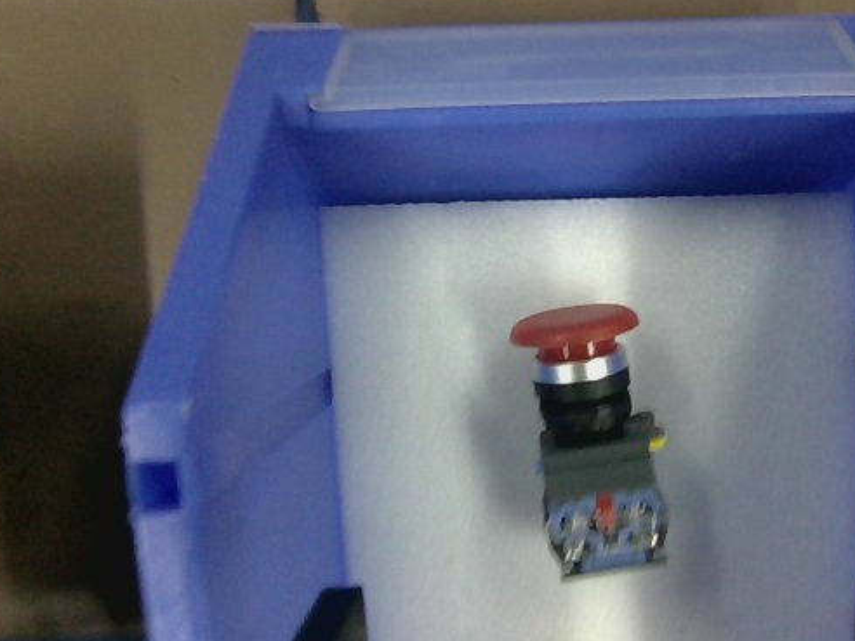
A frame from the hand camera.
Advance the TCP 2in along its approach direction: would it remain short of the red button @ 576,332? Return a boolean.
true
